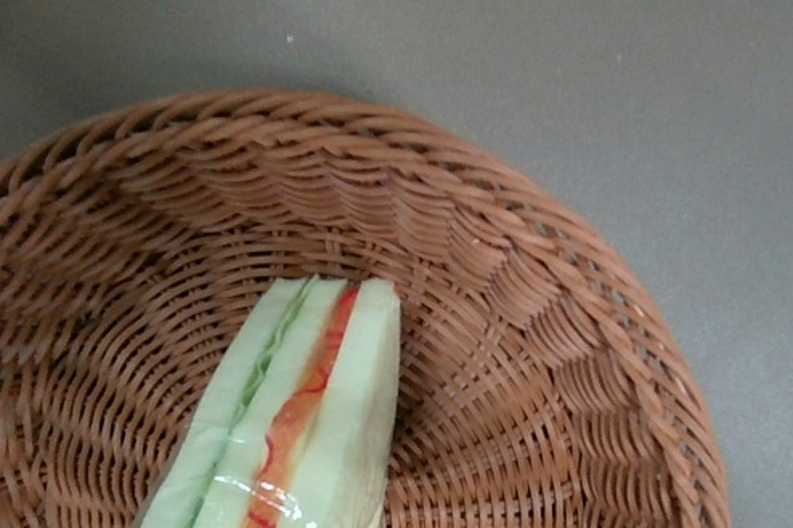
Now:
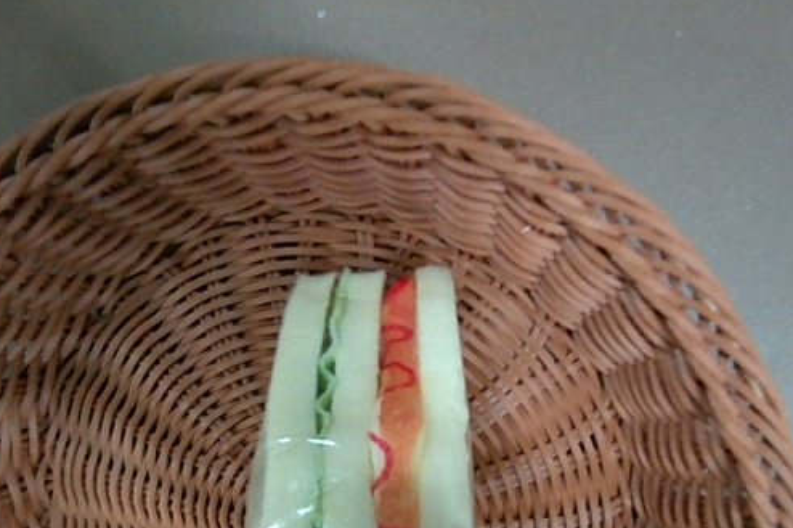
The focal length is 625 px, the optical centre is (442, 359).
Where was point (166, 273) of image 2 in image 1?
[149, 280]
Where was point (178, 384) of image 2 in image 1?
[163, 382]
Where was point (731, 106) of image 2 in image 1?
[667, 124]
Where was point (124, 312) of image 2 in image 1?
[111, 316]
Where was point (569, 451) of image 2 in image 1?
[522, 441]
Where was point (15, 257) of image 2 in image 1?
[9, 268]
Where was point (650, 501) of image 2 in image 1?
[597, 485]
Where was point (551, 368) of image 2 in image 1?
[505, 365]
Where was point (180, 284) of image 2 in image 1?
[163, 290]
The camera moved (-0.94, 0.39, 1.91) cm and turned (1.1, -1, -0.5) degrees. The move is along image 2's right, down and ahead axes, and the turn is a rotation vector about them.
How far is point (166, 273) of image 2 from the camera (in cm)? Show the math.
In image 1: (149, 280)
Lens distortion: small
Corrected for the turn = (149, 280) rotated by (-1.1, 1, 0.5) degrees = (163, 290)
Parallax in y = 290 - 273 = 17 px
Pixels from centre = 290 - 359 = -69 px
Depth = (focal length × move down - pixels from centre × move ahead) / parallax = (625 × 0.39 - (-69) × 1.91) / 17 = (243.75 - (-131.79)) / 17 = 375.54 / 17 = 22.1 cm
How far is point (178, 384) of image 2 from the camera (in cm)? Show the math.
In image 1: (163, 382)
Lens distortion: small
Corrected for the turn = (163, 382) rotated by (-1.1, 1, 0.5) degrees = (176, 391)
Parallax in y = 391 - 384 = 7 px, too small to triangulate
Depth by eye ≈ 21.8 cm
